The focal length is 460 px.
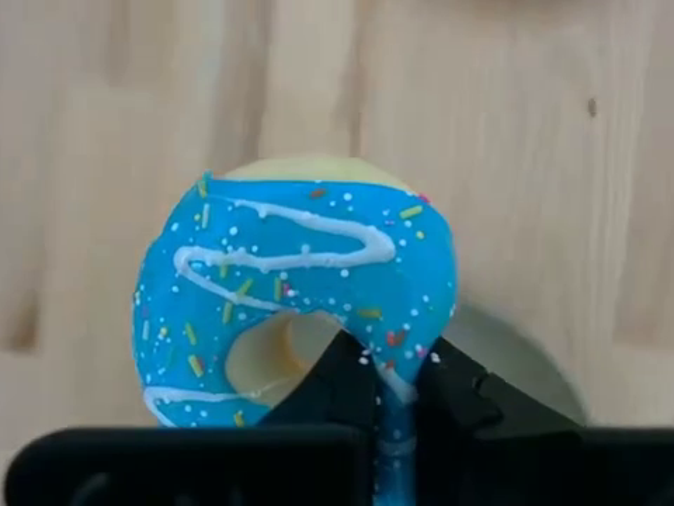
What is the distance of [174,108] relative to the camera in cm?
22.0

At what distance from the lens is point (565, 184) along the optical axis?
0.228 metres

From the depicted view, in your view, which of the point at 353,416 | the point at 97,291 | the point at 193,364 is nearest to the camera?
the point at 353,416

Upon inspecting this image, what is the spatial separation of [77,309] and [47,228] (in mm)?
42

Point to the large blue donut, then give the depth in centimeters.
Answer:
(295,304), 9.5 centimeters

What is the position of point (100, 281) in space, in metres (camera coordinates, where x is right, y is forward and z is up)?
(-0.114, 0.219, -0.014)

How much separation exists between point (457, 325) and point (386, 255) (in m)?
0.148

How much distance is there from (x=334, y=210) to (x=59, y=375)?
0.196m

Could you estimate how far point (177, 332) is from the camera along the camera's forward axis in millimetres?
104

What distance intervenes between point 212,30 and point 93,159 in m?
0.085

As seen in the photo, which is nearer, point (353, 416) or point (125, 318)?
point (353, 416)

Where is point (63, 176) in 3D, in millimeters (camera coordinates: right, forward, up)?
(-132, 218, 37)

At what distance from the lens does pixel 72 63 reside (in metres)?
0.218

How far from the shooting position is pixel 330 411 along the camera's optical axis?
0.203ft

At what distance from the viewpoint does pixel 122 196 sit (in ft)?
0.719

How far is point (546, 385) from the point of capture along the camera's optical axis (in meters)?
0.227

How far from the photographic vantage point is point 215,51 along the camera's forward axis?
0.723 feet

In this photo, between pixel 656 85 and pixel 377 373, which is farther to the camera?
pixel 656 85
